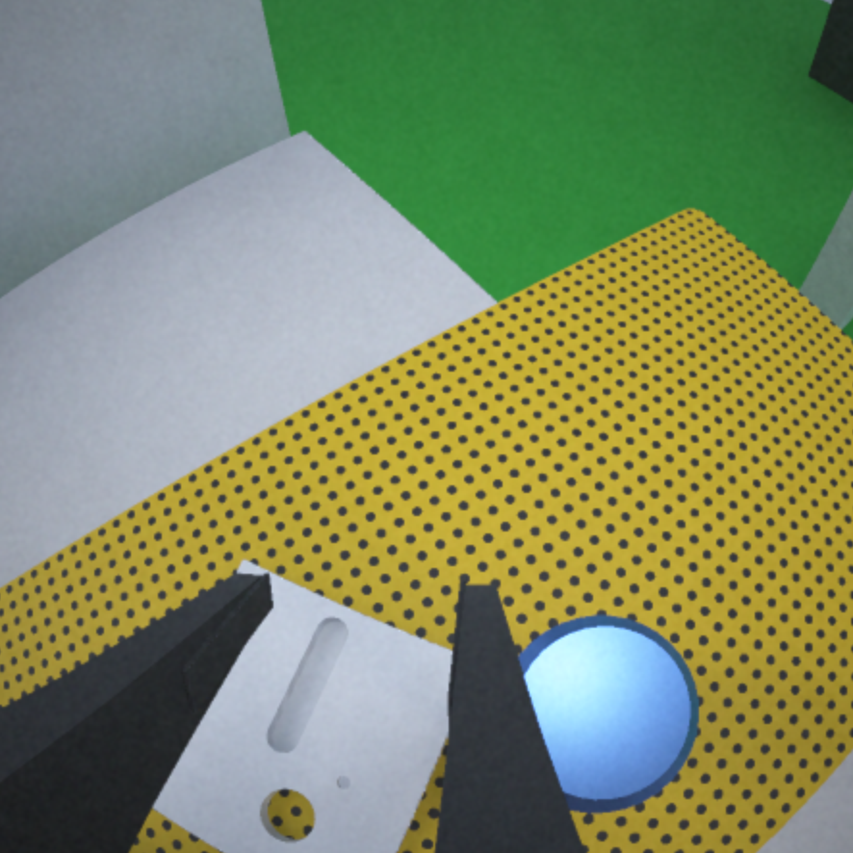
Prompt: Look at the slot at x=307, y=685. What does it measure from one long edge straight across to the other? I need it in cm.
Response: 1.6

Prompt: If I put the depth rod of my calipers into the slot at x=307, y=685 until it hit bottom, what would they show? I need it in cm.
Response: 0.9

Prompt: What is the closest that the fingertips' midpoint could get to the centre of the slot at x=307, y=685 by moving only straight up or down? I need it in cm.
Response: 5.1

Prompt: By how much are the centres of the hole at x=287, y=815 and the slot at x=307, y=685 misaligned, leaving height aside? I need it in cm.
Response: 6.3

